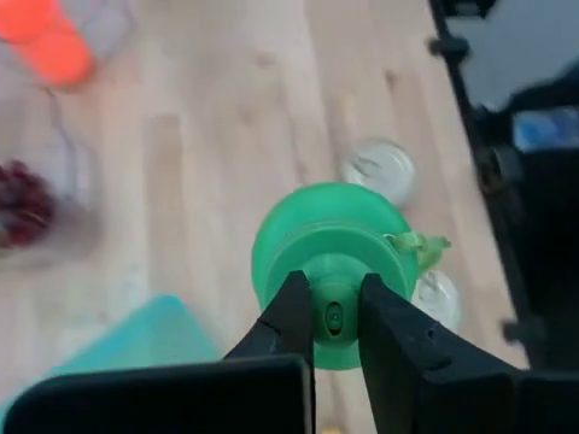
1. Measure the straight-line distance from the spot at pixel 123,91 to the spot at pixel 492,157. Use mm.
469
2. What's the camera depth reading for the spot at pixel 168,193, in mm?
472
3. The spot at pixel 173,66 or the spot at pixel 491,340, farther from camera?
spot at pixel 173,66
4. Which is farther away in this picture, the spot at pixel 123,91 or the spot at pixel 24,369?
spot at pixel 123,91
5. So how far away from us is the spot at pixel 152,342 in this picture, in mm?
423
